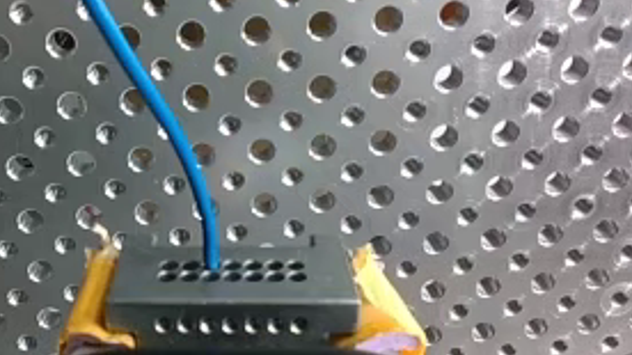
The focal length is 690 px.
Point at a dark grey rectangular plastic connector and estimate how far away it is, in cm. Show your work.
Pixel: (278, 301)
Edge pixels: (111, 293), (356, 293)
Span in pixels = 356 - 111 = 245 px
Real span ~ 3.9 cm
Distance from the camera = focal length * real span / span in pixels = 690 * 3.9 / 245 = 11.0 cm
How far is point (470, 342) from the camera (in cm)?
26.4
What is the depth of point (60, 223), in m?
0.237
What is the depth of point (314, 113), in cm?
22.4
